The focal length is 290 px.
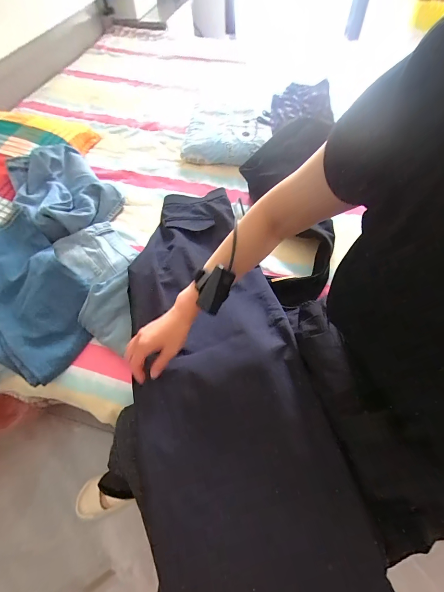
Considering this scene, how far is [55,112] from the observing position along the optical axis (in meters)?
1.116

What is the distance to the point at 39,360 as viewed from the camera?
0.560 m

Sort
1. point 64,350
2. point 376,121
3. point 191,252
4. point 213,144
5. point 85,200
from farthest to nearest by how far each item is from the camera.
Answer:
point 213,144 > point 85,200 > point 191,252 > point 64,350 > point 376,121

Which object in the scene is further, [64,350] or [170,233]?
[170,233]

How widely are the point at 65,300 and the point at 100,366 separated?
15.9 cm

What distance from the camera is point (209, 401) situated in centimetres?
47.3

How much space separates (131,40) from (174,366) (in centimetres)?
196.3

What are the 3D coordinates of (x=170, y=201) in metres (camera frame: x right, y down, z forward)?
(-0.150, -0.276, 0.843)

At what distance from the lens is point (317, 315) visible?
1.415ft

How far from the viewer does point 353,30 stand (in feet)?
6.632

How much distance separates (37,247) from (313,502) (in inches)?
30.70

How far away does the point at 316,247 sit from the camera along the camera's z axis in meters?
0.663

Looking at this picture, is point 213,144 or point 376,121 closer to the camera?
point 376,121

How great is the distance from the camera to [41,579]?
794mm

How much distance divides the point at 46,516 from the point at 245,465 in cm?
82.0

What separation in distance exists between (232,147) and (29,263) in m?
0.678

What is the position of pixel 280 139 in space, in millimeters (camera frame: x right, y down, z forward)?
(165, -439, 808)

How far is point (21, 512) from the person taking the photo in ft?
2.773

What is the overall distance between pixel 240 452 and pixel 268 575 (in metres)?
0.144

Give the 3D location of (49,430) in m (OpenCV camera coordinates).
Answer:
(-0.557, 0.435, 0.931)

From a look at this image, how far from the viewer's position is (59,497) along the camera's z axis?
0.888 m

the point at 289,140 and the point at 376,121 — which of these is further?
the point at 289,140

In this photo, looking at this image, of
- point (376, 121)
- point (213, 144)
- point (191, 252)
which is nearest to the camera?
point (376, 121)
